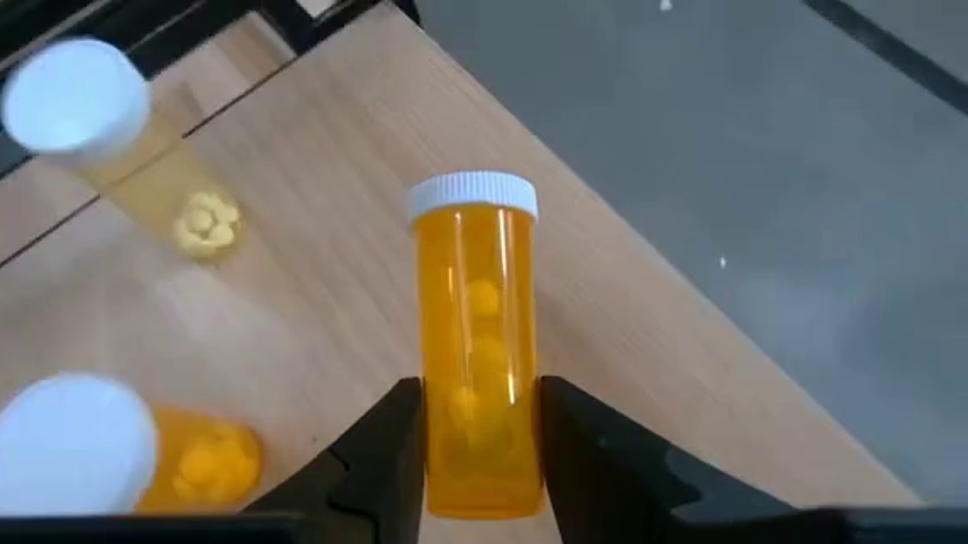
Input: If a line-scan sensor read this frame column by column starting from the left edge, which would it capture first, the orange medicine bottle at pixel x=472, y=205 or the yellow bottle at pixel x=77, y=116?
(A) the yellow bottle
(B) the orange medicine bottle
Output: (A)
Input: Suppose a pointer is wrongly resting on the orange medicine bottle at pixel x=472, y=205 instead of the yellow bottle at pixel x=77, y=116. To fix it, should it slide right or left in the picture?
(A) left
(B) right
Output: (A)
